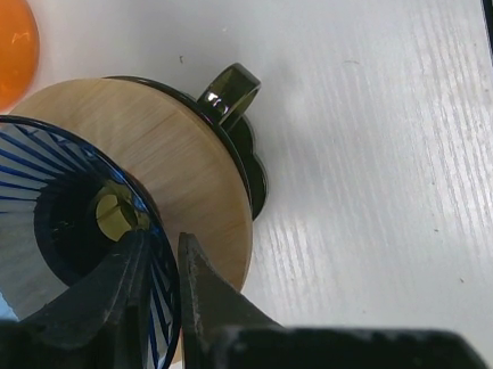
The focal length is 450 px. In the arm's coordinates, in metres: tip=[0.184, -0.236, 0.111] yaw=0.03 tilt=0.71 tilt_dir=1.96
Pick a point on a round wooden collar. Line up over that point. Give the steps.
Round wooden collar: pixel (146, 130)
Spot straight below the gripper: (235, 175)
Error right in the image ≈ -0.014 m
Error up in the image ≈ 0.034 m
Image right, in the arm's axes = (cos(yaw), sin(yaw)) = (cos(0.03), sin(0.03)) = (1.000, 0.030)
Image up, in the arm's axes = (-sin(yaw), cos(yaw)) = (-0.030, 1.000)
Move = error right * image right + error up * image up = -0.014 * (1.000, 0.030) + 0.034 * (-0.030, 1.000) = (-0.015, 0.034) m
Target = tip + move = (0.184, -0.236) + (-0.015, 0.034) = (0.169, -0.202) m
Length of the move = sqrt((-0.015)^2 + 0.034^2) = 0.037 m
Lined up already (within 0.02 m)? 0.037 >= 0.02, so no
